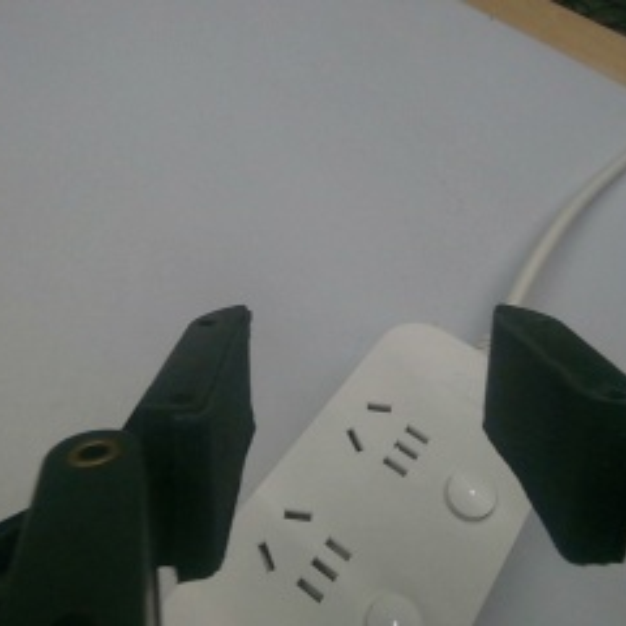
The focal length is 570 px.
Give the 3D coordinates of the power strip relative to the camera origin, in cm, with the axis convention x right, y up, z backward.
=> (1.9, -6.0, -15.9)
What is the camera-relative position of the round button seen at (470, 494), in cm, with the axes x right, y up, z backward?
=> (4.7, -5.2, -16.3)
